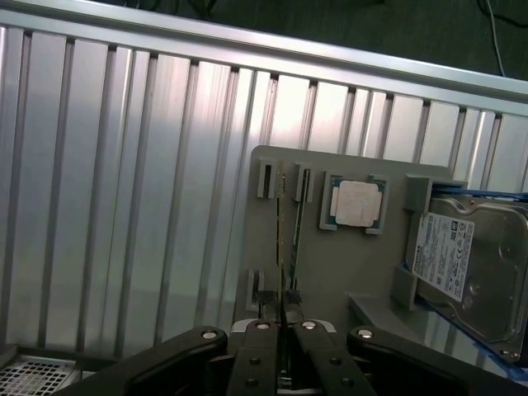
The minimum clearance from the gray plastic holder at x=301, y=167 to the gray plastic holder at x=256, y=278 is 3.0 in.
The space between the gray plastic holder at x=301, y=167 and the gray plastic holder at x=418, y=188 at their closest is 3.7 in.
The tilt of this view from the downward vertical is 5°.
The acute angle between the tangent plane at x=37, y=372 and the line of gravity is 3°.
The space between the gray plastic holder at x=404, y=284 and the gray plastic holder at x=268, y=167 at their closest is 5.8 in.
